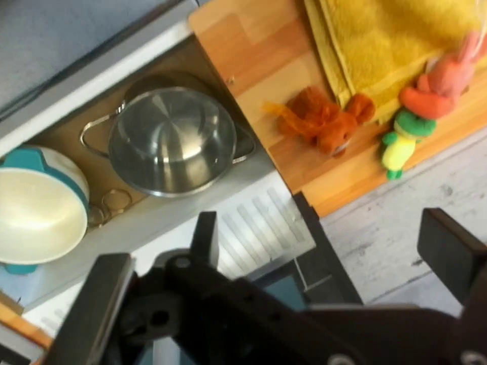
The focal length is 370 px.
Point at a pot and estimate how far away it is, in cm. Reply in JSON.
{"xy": [172, 142], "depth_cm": 42.8}
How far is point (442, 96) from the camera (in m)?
0.32
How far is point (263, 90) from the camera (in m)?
0.33
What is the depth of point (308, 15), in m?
0.29
